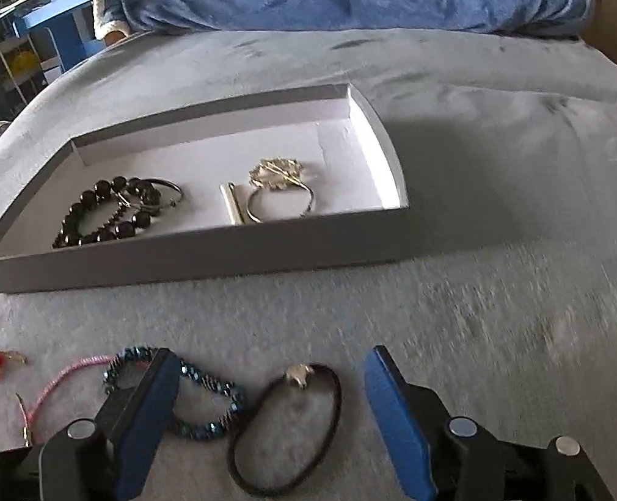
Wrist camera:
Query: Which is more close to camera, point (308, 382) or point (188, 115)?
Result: Point (308, 382), it seems.
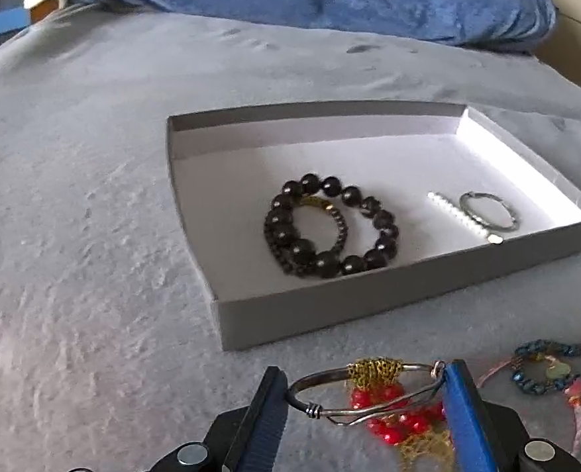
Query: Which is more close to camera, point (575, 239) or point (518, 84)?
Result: Point (575, 239), it seems.
